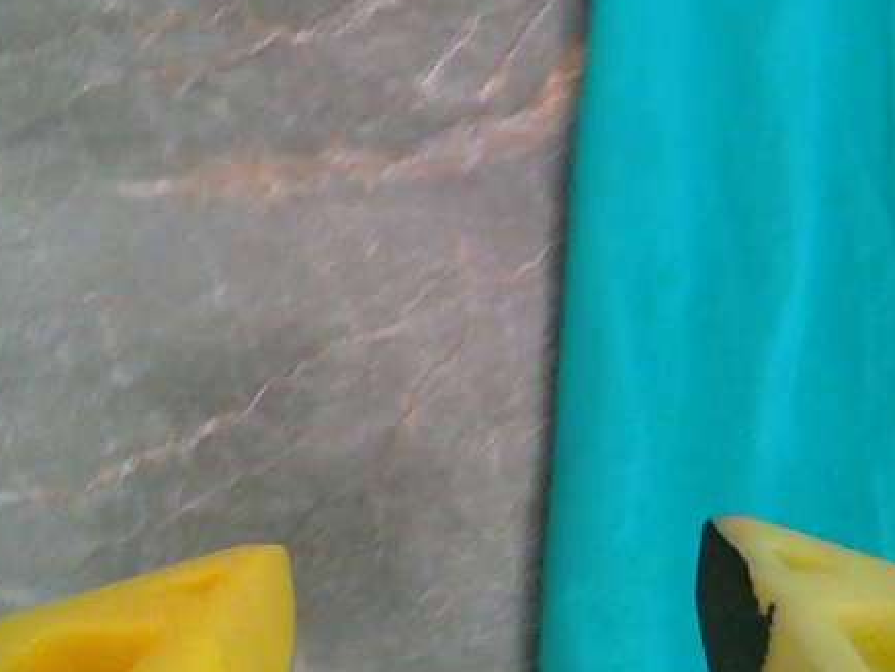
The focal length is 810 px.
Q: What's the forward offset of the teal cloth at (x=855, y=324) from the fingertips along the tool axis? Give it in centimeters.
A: Roughly 10.1 centimeters
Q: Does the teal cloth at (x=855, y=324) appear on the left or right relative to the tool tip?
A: Right
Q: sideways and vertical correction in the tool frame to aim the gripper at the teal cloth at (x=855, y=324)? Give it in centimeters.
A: 8.7 centimeters to the right, 2.6 centimeters down
